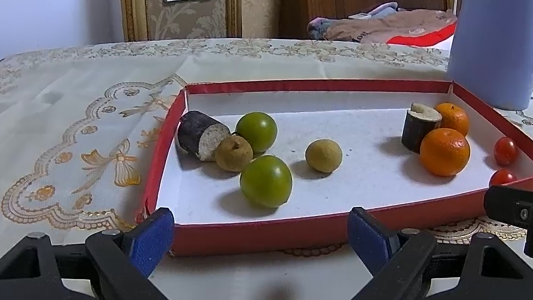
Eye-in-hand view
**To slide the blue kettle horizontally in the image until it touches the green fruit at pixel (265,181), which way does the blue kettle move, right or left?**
left

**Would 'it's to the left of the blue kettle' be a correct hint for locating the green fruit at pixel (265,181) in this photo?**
yes

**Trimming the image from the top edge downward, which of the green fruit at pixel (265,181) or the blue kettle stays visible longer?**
the green fruit

